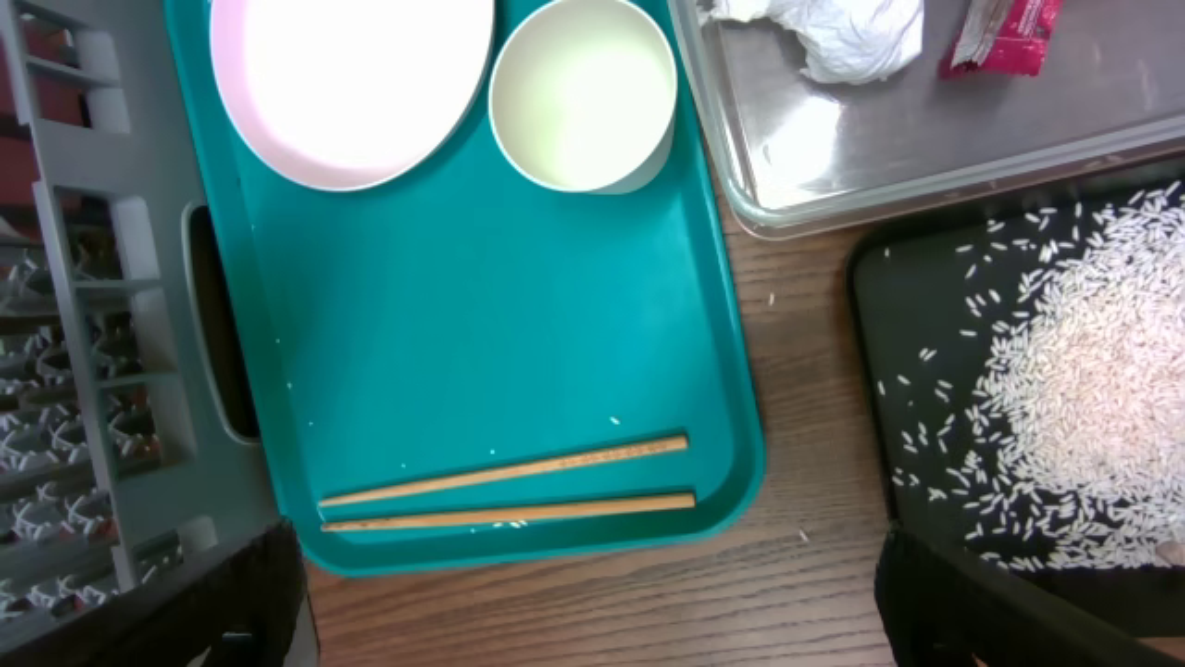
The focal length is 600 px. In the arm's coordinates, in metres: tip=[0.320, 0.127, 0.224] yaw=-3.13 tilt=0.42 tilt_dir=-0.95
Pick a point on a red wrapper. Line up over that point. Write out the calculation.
Red wrapper: at (1002, 28)
Spot straight below the gripper: (696, 360)
Offset right in the picture: about 0.118 m
Offset up in the picture: about 0.140 m
Picture right, in the arm's axes = (cos(yaw), sin(yaw)) = (cos(-3.13), sin(-3.13)) = (-1.000, -0.012)
Picture up, in the arm's axes = (-sin(yaw), cos(yaw)) = (0.012, -1.000)
Move = offset right * picture right + offset up * picture up = 0.118 * (-1.000, -0.012) + 0.140 * (0.012, -1.000) = (-0.116, -0.141) m
New position = tip + move = (0.320, 0.127) + (-0.116, -0.141) = (0.204, -0.014) m
Length of the move = sqrt((-0.116)^2 + (-0.141)^2) = 0.183 m
Lined up before moving (within 0.02 m)? 0.183 >= 0.02, so no
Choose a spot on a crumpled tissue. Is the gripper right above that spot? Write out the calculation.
Crumpled tissue: at (837, 34)
Spot straight below the gripper: (696, 360)
Offset right in the picture: about 0.059 m
Offset up in the picture: about 0.145 m
Picture right, in the arm's axes = (cos(yaw), sin(yaw)) = (cos(-3.13), sin(-3.13)) = (-1.000, -0.012)
Picture up, in the arm's axes = (-sin(yaw), cos(yaw)) = (0.012, -1.000)
Move = offset right * picture right + offset up * picture up = 0.059 * (-1.000, -0.012) + 0.145 * (0.012, -1.000) = (-0.057, -0.146) m
New position = tip + move = (0.320, 0.127) + (-0.057, -0.146) = (0.263, -0.019) m
Length of the move = sqrt((-0.057)^2 + (-0.146)^2) = 0.157 m
Lined up (within 0.02 m)? 0.157 >= 0.02, so no
